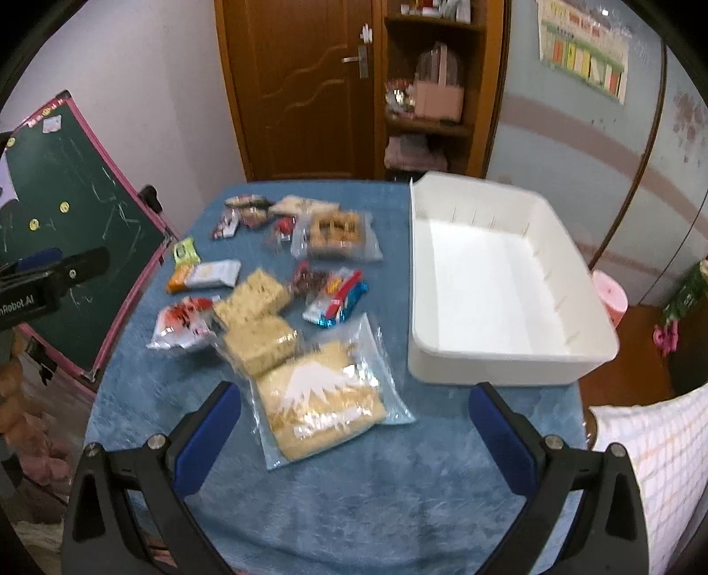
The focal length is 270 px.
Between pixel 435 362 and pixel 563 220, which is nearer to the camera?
pixel 435 362

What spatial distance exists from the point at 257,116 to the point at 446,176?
144.5cm

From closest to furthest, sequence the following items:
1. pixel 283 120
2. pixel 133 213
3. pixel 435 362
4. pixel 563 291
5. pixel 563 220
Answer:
pixel 435 362 → pixel 563 291 → pixel 133 213 → pixel 563 220 → pixel 283 120

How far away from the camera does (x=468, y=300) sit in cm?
33.8

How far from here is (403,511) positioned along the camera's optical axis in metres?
0.19

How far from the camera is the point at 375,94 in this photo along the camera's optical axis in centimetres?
109.4

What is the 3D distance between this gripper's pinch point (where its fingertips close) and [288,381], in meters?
0.14

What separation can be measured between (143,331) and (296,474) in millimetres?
306

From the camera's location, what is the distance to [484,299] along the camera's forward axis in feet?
1.11

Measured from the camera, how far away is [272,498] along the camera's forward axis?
0.20 meters

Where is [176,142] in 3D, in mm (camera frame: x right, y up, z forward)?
(-819, 747, 872)

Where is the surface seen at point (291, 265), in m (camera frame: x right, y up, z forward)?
(-0.091, 0.058, 0.384)

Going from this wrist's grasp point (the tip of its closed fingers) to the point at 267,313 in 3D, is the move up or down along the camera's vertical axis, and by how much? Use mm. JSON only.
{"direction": "up", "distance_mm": 26}

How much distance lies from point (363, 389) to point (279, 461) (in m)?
0.11

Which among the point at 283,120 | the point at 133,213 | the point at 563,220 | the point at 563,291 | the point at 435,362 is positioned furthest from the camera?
the point at 283,120

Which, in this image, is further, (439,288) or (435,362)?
(439,288)

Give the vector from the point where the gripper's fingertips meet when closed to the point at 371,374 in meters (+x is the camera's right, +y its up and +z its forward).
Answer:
(0.016, -0.033, 0.136)

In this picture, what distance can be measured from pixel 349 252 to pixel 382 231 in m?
0.09

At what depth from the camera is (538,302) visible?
332 mm

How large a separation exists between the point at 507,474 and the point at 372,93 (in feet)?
5.10

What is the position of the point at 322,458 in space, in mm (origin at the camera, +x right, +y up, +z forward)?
(-31, -146, 227)

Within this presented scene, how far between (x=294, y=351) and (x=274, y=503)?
15.8 cm

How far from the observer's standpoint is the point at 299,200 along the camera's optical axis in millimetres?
467

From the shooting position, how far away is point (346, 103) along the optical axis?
1160 millimetres

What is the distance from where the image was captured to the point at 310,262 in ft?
1.26

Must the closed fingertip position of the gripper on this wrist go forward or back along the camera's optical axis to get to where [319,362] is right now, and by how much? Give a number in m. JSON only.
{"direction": "forward", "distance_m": 0.130}

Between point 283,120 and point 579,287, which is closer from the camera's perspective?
point 579,287
